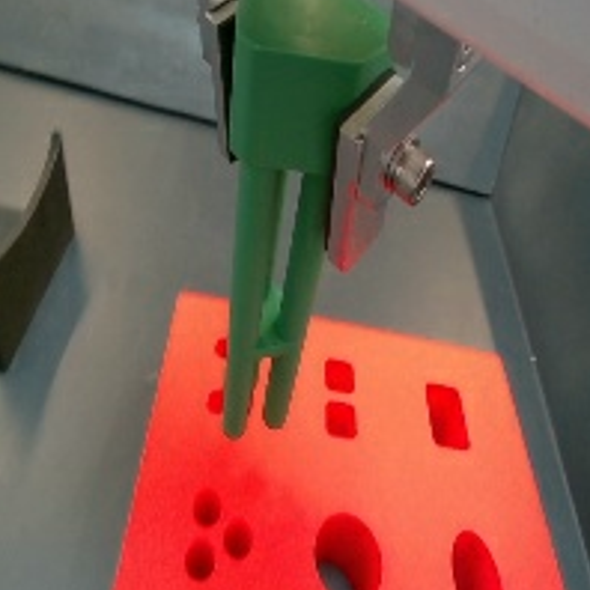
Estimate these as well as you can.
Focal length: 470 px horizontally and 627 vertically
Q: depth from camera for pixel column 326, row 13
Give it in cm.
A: about 12.0 cm
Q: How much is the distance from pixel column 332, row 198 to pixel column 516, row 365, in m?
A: about 0.337 m
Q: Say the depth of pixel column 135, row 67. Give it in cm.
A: about 50.9 cm
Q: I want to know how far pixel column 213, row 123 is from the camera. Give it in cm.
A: about 52.1 cm
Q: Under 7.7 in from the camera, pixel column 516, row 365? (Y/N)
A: N
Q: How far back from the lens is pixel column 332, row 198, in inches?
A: about 5.0 in
